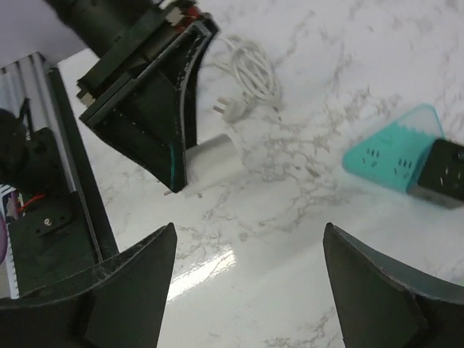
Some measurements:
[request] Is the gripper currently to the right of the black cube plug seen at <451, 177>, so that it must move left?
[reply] no
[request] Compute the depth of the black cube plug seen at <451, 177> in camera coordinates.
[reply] 32.7 cm
